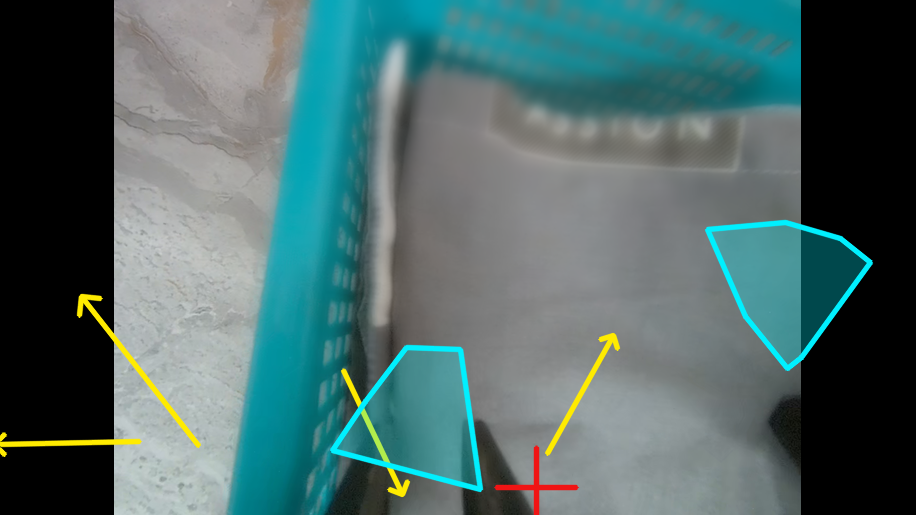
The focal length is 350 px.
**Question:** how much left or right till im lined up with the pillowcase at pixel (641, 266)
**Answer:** right by 0.080 metres

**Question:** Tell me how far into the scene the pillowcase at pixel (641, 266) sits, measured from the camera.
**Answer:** approximately 0.133 metres

